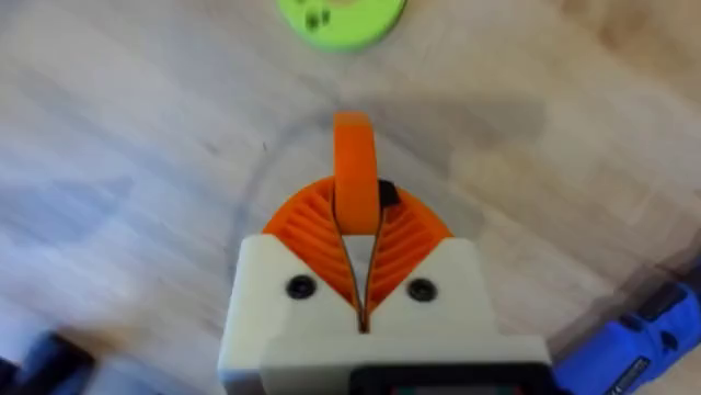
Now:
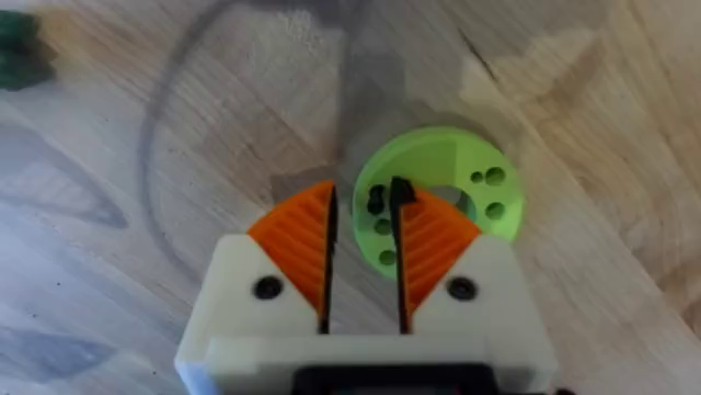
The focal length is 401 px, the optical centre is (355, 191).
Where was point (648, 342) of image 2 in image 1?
[572, 95]
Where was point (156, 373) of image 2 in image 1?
[163, 225]
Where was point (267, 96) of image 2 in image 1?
out of view
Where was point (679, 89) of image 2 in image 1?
out of view
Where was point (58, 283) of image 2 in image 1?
[76, 150]
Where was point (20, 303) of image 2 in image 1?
[48, 176]
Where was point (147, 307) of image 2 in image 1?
[147, 157]
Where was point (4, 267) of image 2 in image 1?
[34, 144]
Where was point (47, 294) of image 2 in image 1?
[68, 163]
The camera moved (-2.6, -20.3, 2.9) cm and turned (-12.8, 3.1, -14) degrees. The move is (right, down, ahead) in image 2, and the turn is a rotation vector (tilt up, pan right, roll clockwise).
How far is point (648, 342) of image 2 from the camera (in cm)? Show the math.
Same point in image 1: (572, 95)
Lens distortion: small
Without the rotation = (572, 95) rotated by (12.8, -3.1, 14) degrees = (586, 56)
Shift in y = 56 - 342 = -286 px
Pixels from centre = 56 - 191 = -135 px
Depth = (focal length * move down - pixels from centre * move ahead) / shift = (401 * (-20.3) - (-135) * 2.9) / (-286) = (-8140.3 - (-391.5)) / (-286) = -7748.8 / (-286) = 27.1 cm
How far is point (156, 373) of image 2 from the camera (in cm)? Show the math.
Same point in image 1: (163, 225)
Lens distortion: small
Without the rotation = (163, 225) rotated by (12.8, -3.1, 14) degrees = (140, 83)
Shift in y = 83 - 373 = -290 px
Pixels from centre = 83 - 191 = -108 px
Depth = (focal length * move down - pixels from centre * move ahead) / shift = (401 * (-20.3) - (-108) * 2.9) / (-290) = (-8140.3 - (-313.2)) / (-290) = -7827.1 / (-290) = 27.0 cm
